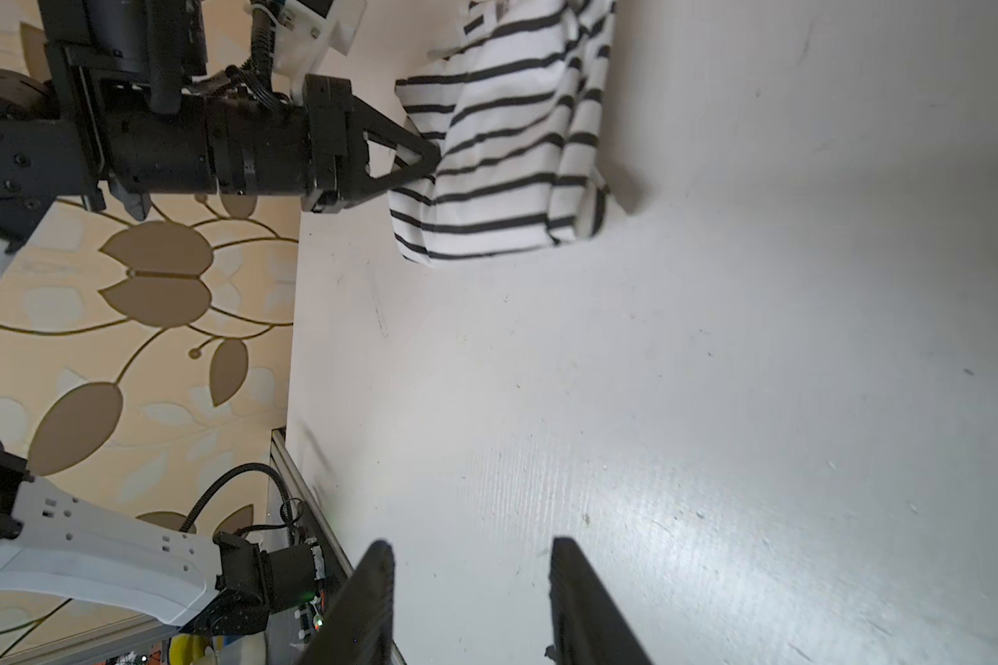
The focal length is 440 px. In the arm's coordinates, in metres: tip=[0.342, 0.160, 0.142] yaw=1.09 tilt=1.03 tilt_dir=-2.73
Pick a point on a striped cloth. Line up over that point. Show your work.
Striped cloth: at (505, 101)
Where the gripper would land: (727, 468)
Error right in the image ≈ -0.110 m
Error up in the image ≈ 0.193 m
Image right, in the arm's axes = (cos(yaw), sin(yaw)) = (cos(1.09), sin(1.09)) = (0.462, 0.887)
Image up, in the arm's axes = (-sin(yaw), cos(yaw)) = (-0.887, 0.462)
Move = error right · image right + error up · image up = -0.110 · (0.462, 0.887) + 0.193 · (-0.887, 0.462) = (-0.222, -0.008) m
New position = tip + move = (0.342, 0.160) + (-0.222, -0.008) = (0.120, 0.152) m
Length of the move = √((-0.222)² + (-0.008)²) = 0.222 m
Lined up before moving (within 0.02 m)? 0.222 ≥ 0.02, so no
